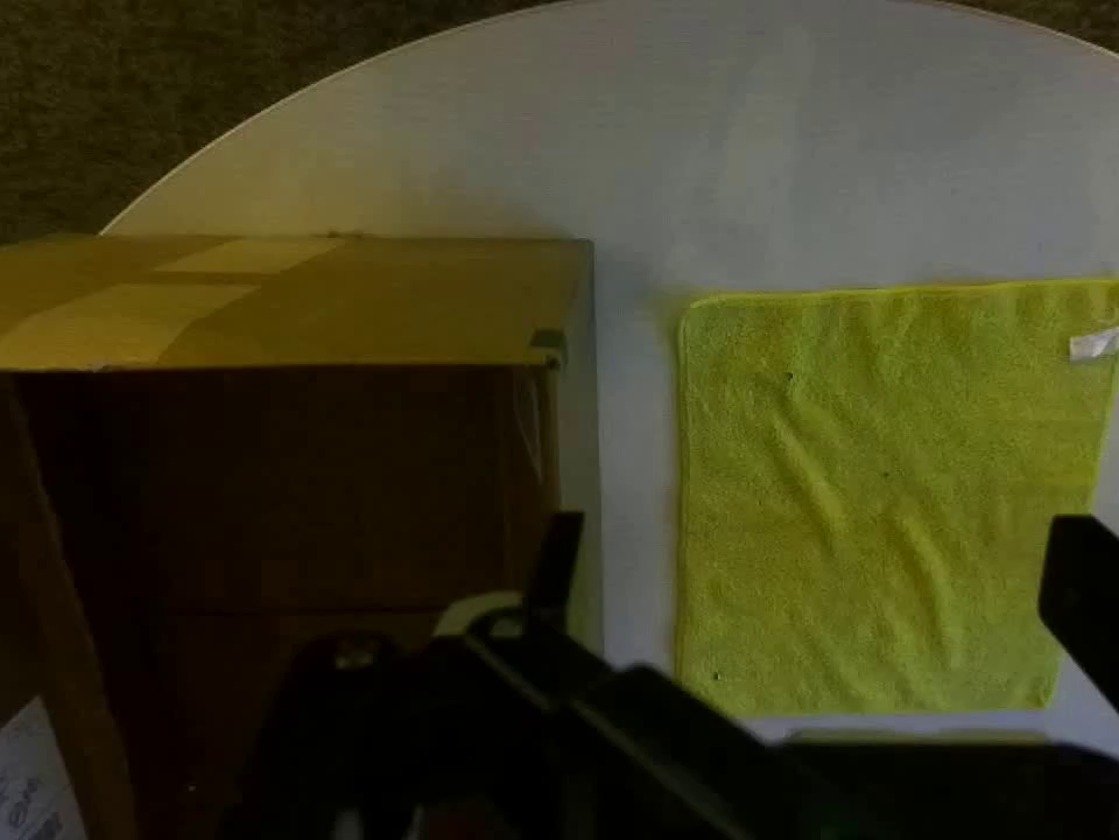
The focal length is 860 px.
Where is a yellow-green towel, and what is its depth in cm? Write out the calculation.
Position in the image: (896, 489)
Edges: (678, 498), (1091, 498)
Apparent size = 1091 - 678 = 413 px
Actual size: about 31.0 cm
Distance = focal length * actual size / apparent size = 860 * 31.0 / 413 = 64.6 cm
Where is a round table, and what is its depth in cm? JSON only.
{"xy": [839, 153], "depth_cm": 54.8}
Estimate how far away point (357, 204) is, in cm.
55.9
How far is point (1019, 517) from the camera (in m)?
0.649
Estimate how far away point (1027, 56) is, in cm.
52.4
